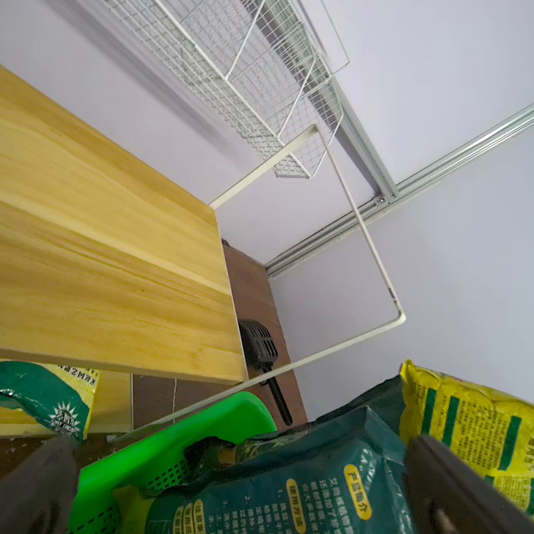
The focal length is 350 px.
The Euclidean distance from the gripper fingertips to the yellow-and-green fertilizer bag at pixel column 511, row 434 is 19.9 cm.
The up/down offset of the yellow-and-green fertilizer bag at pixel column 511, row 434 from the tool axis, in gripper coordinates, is 8.9 cm down.
